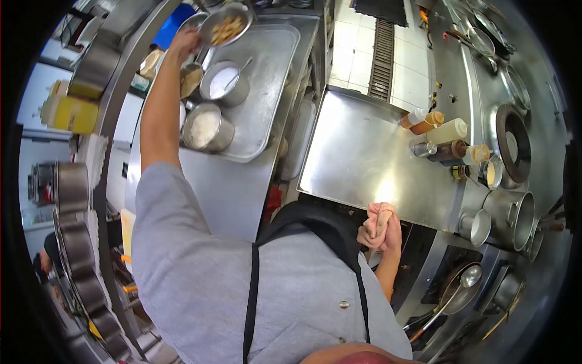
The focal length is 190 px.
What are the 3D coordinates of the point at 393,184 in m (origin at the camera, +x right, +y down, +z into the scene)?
(0.380, -0.009, 0.643)

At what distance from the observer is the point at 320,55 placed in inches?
32.49

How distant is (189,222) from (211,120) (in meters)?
0.327

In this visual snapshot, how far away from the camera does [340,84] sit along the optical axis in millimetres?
1334

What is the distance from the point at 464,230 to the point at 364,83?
132.5cm

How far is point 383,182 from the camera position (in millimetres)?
645

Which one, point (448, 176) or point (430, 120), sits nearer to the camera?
point (430, 120)

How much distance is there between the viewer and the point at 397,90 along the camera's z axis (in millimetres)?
1296

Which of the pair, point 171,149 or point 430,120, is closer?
point 171,149

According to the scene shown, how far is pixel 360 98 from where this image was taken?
62.3 centimetres

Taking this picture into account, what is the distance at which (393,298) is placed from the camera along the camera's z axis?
72.4 centimetres

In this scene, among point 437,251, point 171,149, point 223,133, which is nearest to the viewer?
point 171,149

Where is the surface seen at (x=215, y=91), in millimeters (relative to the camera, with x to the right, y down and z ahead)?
(-215, -260, 427)

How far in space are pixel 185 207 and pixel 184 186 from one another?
3.3 cm

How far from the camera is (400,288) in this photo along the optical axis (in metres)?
0.723

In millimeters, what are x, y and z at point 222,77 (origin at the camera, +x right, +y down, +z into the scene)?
(-197, -299, 420)

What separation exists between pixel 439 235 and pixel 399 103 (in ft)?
3.861

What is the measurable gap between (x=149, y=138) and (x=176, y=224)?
0.172 meters

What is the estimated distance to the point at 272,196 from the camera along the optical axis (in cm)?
81.1

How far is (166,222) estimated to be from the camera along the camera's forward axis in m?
0.165

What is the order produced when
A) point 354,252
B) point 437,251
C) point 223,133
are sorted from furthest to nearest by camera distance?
1. point 437,251
2. point 223,133
3. point 354,252

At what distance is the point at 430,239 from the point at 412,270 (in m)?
0.187

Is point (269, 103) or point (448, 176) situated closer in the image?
point (269, 103)
